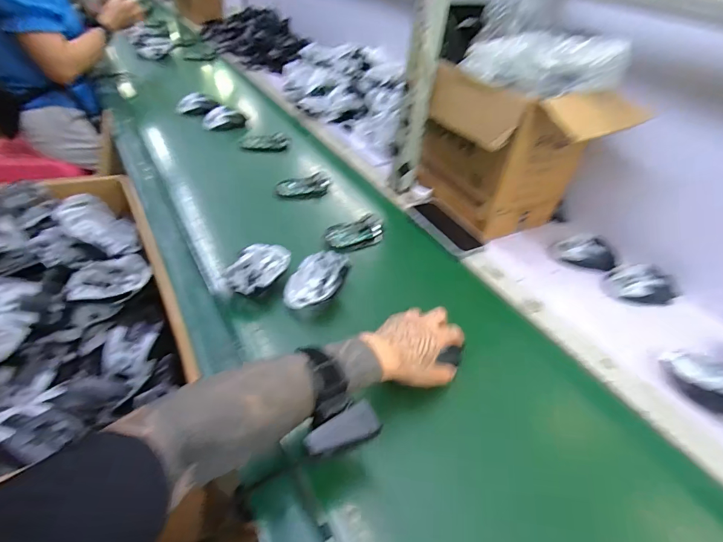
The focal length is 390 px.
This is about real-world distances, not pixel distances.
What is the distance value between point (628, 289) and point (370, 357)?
50.3 centimetres

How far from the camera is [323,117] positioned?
1.10 m

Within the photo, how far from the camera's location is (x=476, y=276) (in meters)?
0.67

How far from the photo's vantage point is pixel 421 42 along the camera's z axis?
0.64 metres

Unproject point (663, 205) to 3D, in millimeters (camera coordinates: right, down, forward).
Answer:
(530, -114, 684)

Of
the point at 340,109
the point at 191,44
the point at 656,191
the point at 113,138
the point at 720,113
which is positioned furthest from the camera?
the point at 191,44

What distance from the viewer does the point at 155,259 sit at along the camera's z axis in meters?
0.55

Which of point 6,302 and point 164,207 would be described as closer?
point 6,302

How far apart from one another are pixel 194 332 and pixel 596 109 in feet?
2.15

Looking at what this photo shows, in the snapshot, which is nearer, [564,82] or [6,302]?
[6,302]

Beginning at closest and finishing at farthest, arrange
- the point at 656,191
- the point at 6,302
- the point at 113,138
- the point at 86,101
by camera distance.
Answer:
the point at 6,302 → the point at 656,191 → the point at 113,138 → the point at 86,101

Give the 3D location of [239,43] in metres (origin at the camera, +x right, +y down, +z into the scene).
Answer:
(-0.482, -0.898, 1.541)

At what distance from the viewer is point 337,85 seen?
110.1 centimetres

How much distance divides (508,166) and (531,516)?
1.758 ft

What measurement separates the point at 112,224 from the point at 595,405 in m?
0.79

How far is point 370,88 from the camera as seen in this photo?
42.10 inches

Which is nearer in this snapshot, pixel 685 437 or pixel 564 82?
pixel 685 437

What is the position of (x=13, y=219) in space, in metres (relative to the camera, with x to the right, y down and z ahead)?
(-0.536, -0.079, 0.601)

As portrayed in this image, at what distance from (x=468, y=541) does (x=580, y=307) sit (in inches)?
15.82

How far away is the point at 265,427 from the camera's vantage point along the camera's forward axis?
1.022 feet

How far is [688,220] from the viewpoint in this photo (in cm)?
66.0

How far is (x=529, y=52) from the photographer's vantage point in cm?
60.8

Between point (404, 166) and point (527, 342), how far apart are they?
0.40 metres
